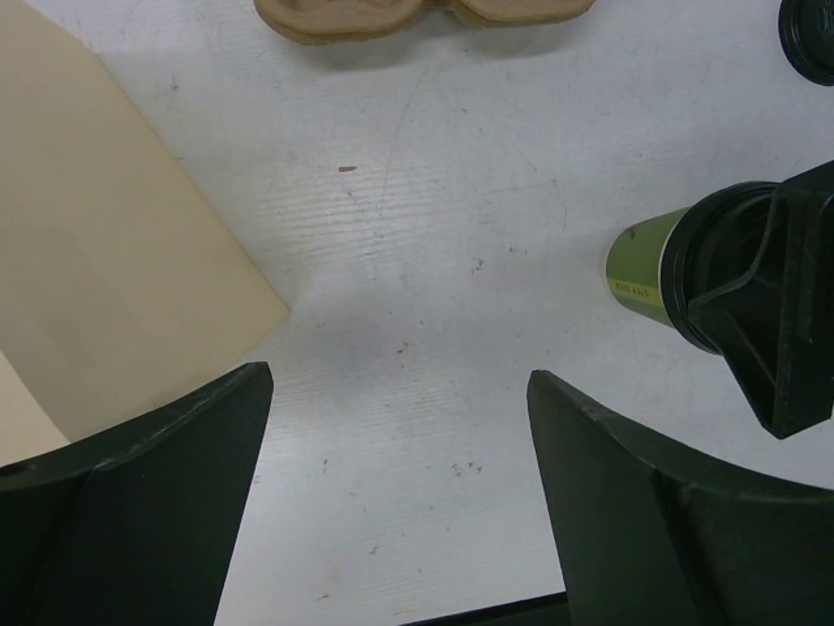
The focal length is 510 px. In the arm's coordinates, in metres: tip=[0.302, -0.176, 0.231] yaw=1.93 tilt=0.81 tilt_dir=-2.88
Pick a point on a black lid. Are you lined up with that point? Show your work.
Black lid: at (805, 20)
Going straight down, the gripper lands at: (379, 317)
Offset right in the image ≈ 0.293 m
Offset up in the image ≈ 0.209 m
Image right, in the arm's axes = (cos(yaw), sin(yaw)) = (cos(1.93), sin(1.93)) = (-0.352, 0.936)
Image up, in the arm's axes = (-sin(yaw), cos(yaw)) = (-0.936, -0.352)
Move = offset right × image right + offset up × image up = 0.293 × (-0.352, 0.936) + 0.209 × (-0.936, -0.352) = (-0.299, 0.201) m
Goal = tip + move = (0.302, -0.176) + (-0.299, 0.201) = (0.003, 0.025) m
Length of the move = √((-0.299)² + 0.201²) = 0.360 m
Lined up (within 0.02 m)? 0.360 ≥ 0.02, so no
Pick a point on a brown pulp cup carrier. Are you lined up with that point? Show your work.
Brown pulp cup carrier: at (302, 20)
Going straight down, the gripper lands at: (379, 317)
Offset right in the image ≈ -0.045 m
Offset up in the image ≈ 0.171 m
Image right, in the arm's axes = (cos(yaw), sin(yaw)) = (cos(1.93), sin(1.93)) = (-0.352, 0.936)
Image up, in the arm's axes = (-sin(yaw), cos(yaw)) = (-0.936, -0.352)
Move = offset right × image right + offset up × image up = -0.045 × (-0.352, 0.936) + 0.171 × (-0.936, -0.352) = (-0.144, -0.102) m
Goal = tip + move = (0.302, -0.176) + (-0.144, -0.102) = (0.158, -0.278) m
Length of the move = √((-0.144)² + (-0.102)²) = 0.176 m
Lined up (within 0.02 m)? 0.176 ≥ 0.02, so no
